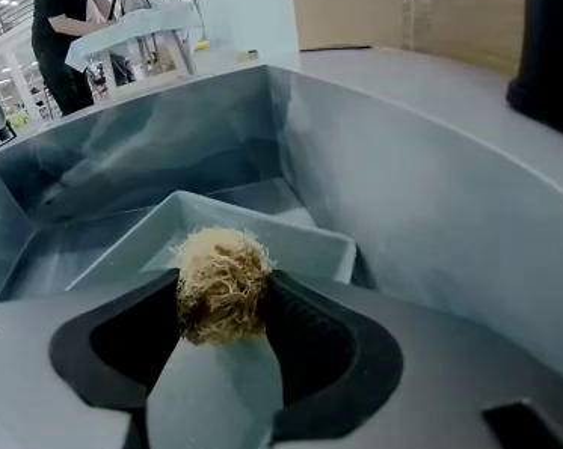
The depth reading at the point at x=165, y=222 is 7 in.
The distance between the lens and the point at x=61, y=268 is 7 in.
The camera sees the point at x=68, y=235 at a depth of 8 in.
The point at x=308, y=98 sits 5 in from the camera.
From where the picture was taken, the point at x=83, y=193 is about 8 in away.
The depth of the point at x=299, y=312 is 3 in.
